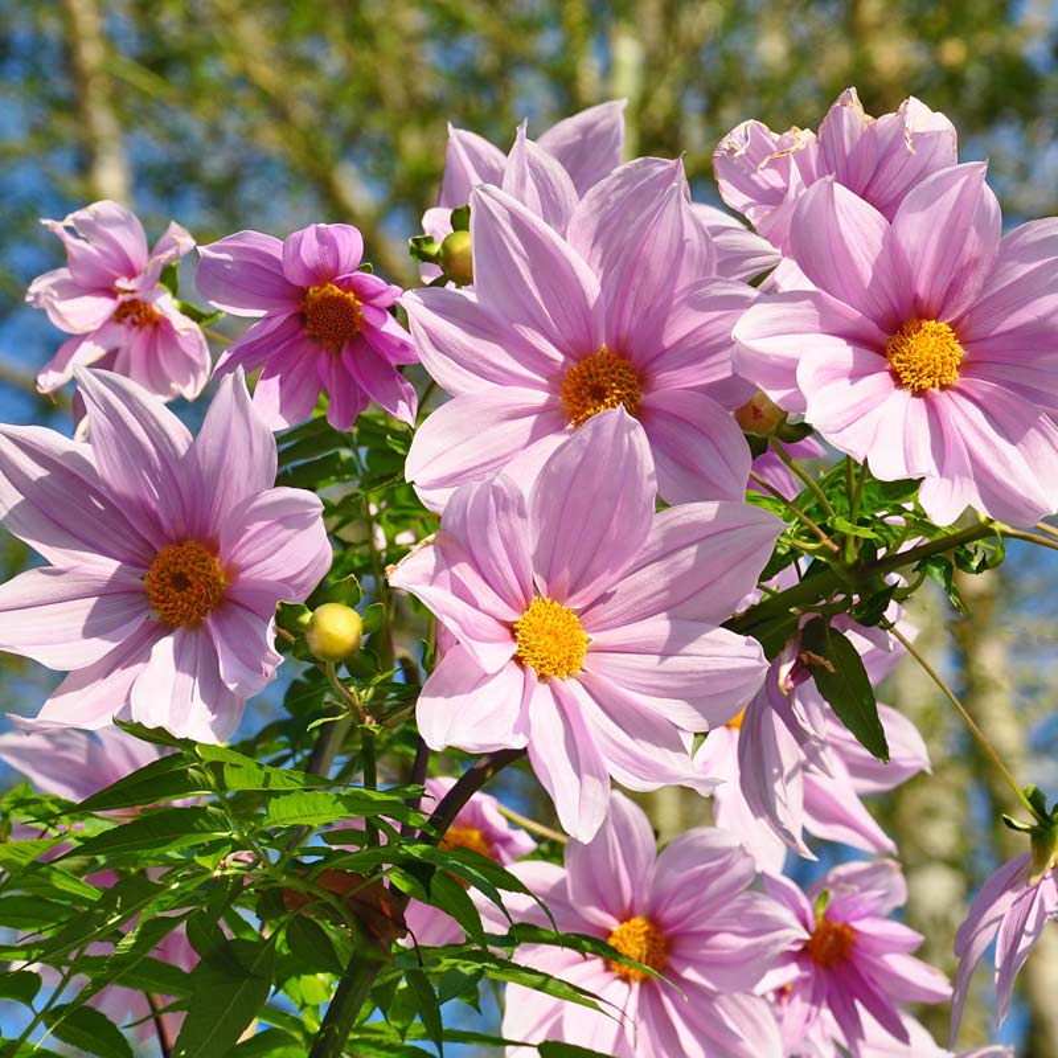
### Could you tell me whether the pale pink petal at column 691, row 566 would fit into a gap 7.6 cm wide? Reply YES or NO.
YES

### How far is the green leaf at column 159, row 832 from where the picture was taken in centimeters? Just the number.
71.2

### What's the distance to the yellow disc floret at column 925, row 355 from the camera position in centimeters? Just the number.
77.0

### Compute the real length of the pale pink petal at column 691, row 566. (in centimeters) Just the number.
7.7

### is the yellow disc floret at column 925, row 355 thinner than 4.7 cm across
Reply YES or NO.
YES

